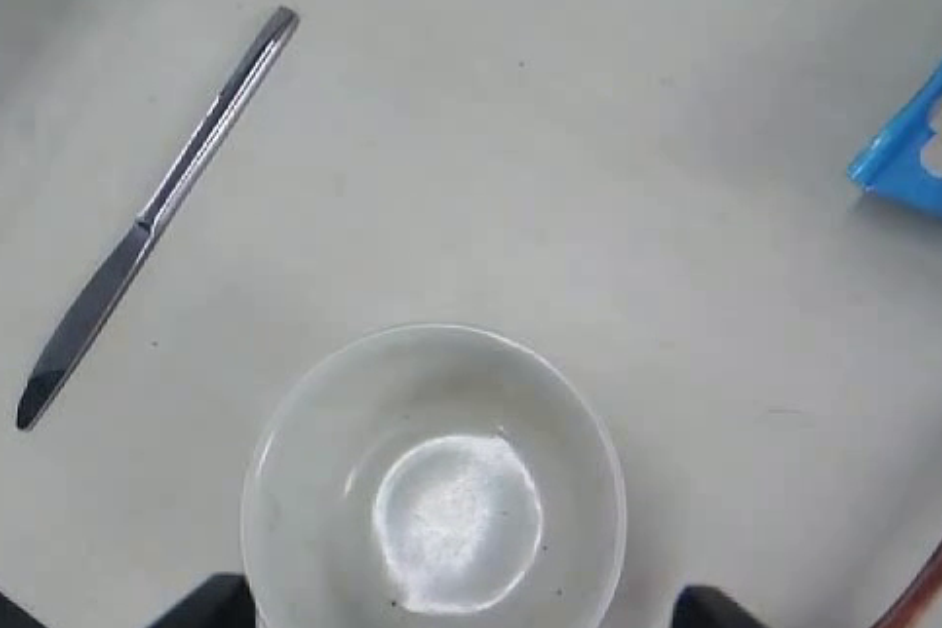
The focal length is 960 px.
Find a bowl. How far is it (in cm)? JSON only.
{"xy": [435, 523], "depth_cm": 35.2}
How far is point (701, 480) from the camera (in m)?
0.341
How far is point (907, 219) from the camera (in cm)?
34.1
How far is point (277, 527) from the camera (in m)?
0.329
